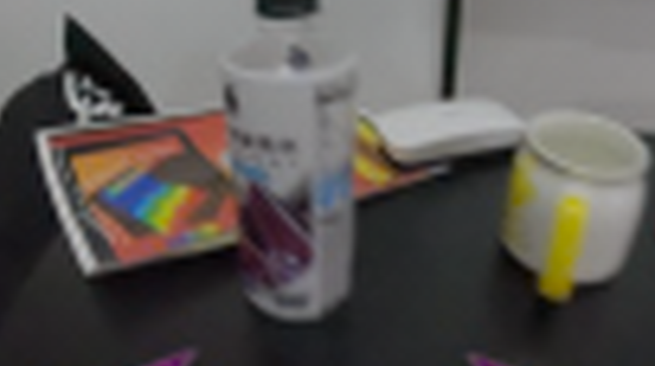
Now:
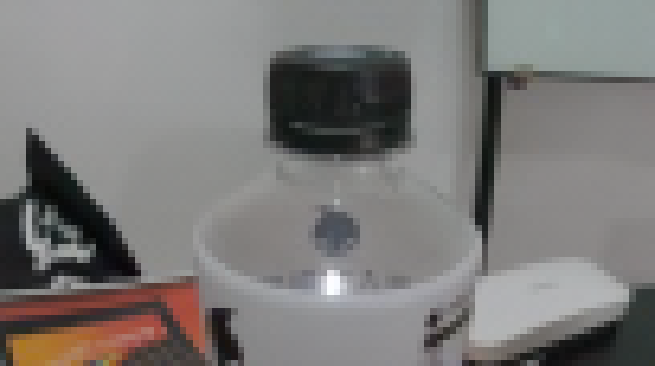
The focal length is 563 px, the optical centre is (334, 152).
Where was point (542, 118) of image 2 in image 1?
[502, 2]
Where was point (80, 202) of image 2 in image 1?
[111, 69]
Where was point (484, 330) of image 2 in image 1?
[400, 135]
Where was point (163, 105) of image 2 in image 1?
out of view
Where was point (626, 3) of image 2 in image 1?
out of view
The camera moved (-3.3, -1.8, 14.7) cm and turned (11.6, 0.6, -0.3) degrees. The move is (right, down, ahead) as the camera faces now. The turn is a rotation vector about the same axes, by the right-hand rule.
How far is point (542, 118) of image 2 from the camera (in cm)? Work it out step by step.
Match in image 1: (502, 2)
Lens distortion: too large to triangulate
Depth: about 107.6 cm
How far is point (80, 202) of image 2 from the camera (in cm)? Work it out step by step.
Match in image 1: (111, 69)
Lens distortion: too large to triangulate
Depth: about 52.7 cm
